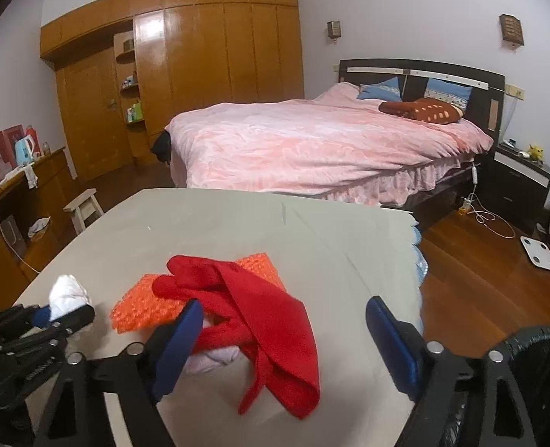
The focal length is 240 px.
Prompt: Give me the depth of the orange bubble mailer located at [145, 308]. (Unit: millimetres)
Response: Roughly 157 mm from the viewpoint.

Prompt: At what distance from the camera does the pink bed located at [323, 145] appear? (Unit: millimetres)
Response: 668 mm, roughly.

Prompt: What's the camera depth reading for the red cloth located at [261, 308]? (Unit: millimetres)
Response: That's 144 mm.

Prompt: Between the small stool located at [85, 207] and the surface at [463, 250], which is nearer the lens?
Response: That's the surface at [463, 250].

